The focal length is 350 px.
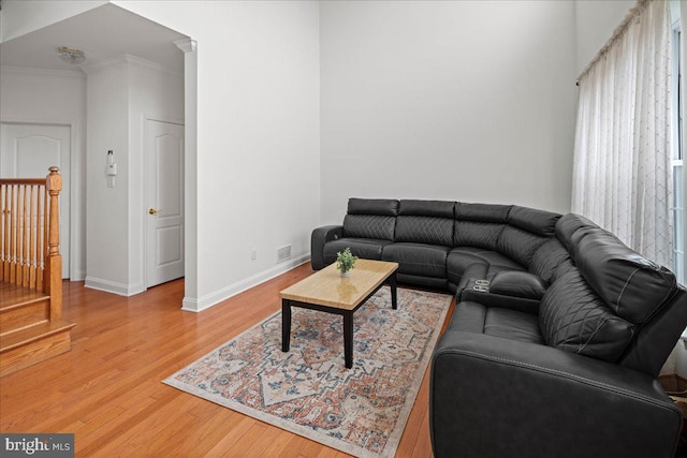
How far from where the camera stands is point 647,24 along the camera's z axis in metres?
2.12

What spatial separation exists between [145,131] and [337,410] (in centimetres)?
383

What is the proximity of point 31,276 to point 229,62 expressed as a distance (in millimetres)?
2672

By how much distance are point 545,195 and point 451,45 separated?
2.39 metres

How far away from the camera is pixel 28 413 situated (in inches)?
74.9

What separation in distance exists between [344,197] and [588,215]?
130 inches

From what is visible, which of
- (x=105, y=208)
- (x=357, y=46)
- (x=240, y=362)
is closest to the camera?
(x=240, y=362)

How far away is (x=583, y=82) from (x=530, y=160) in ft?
3.39

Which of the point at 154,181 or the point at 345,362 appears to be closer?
the point at 345,362

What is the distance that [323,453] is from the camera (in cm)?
165

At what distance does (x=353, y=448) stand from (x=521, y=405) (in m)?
0.81

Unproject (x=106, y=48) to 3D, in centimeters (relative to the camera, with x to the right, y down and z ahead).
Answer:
(-243, -185, 361)

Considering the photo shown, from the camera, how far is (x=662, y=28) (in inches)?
77.4

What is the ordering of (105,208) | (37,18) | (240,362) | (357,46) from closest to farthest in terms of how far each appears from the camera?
(240,362) < (37,18) < (105,208) < (357,46)

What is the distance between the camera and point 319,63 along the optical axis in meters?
5.66

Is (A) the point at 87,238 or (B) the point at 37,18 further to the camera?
(A) the point at 87,238

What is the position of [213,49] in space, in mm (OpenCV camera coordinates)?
(-1303, -1790, 3504)

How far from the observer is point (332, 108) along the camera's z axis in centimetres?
565

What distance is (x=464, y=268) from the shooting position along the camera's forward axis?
3676 mm

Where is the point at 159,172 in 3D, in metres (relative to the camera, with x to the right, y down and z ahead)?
(-2.27, -0.70, 4.32)

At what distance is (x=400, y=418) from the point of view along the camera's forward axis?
1.87m

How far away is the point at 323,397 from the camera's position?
6.75ft

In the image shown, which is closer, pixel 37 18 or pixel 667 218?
pixel 667 218
